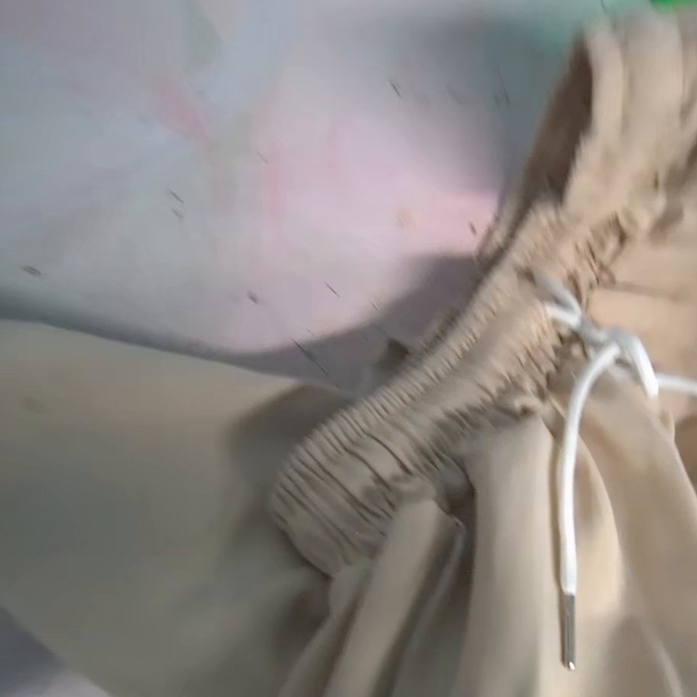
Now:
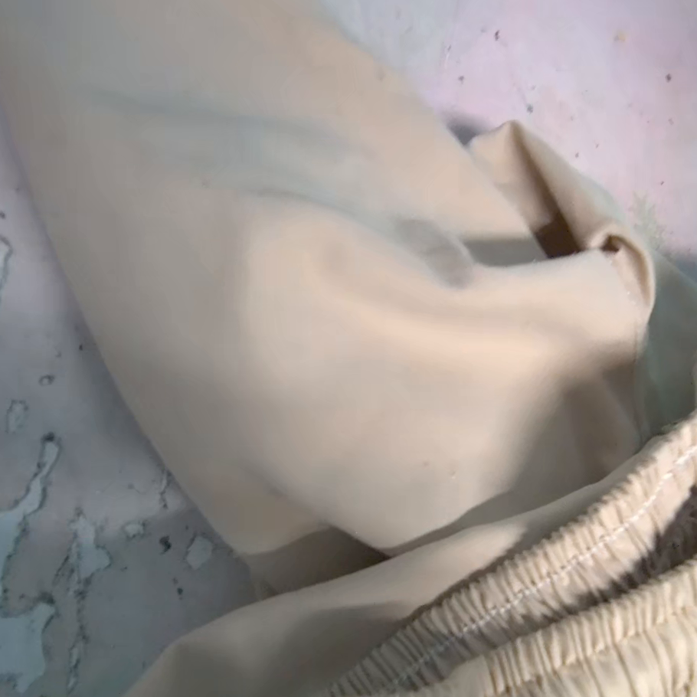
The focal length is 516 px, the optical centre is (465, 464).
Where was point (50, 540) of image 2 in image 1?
out of view
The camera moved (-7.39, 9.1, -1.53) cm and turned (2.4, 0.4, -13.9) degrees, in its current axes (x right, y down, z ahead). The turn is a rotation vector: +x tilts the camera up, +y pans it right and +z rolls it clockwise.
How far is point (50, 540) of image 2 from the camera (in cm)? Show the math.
Match in image 1: out of view, so can't triangulate
Depth by eye ≈ 12.3 cm
